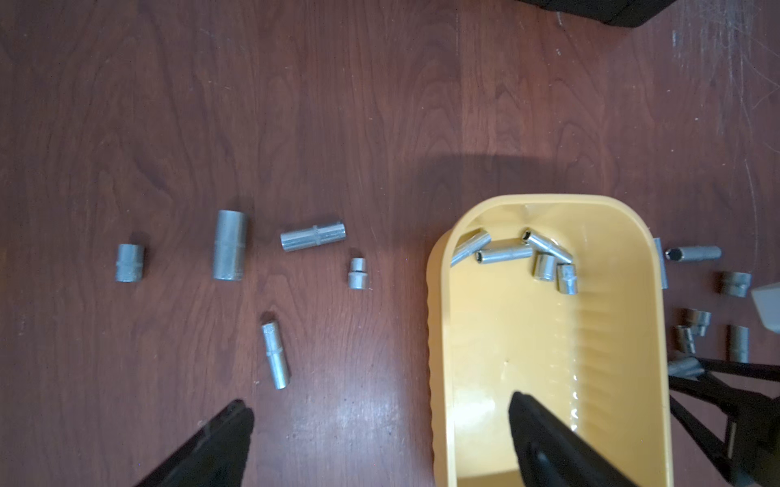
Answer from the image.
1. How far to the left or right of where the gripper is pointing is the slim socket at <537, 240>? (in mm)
Just about 133 mm right.
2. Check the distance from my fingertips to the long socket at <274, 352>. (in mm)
About 133 mm.
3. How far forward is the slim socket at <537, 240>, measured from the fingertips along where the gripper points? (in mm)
It's 152 mm.
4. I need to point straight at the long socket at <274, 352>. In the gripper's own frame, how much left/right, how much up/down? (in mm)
Go 80 mm left and 65 mm down.
